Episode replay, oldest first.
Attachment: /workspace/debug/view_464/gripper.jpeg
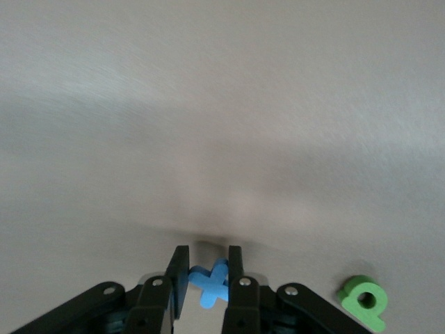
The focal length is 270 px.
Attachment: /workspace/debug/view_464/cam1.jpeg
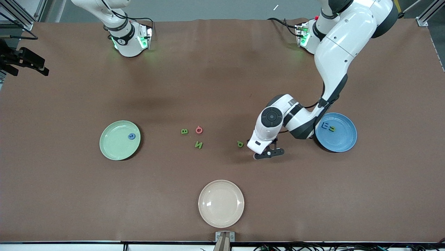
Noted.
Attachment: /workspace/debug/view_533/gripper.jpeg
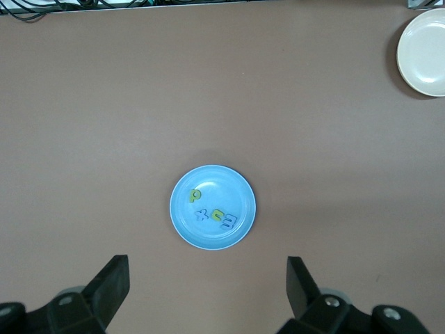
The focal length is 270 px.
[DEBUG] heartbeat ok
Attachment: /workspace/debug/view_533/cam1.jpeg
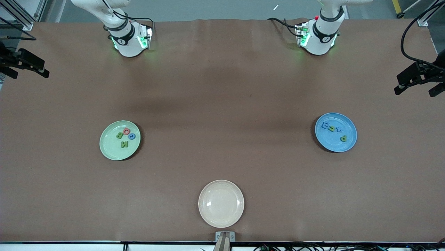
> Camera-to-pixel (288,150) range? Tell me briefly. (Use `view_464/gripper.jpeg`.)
Approximately 0.157 m.
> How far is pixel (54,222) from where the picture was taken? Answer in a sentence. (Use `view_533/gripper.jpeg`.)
Its depth is about 0.647 m.
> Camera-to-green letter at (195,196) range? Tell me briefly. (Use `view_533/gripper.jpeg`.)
About 0.641 m.
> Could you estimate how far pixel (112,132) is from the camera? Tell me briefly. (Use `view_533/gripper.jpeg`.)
Roughly 0.641 m from the viewpoint.
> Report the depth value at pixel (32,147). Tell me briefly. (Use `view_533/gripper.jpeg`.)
0.640 m.
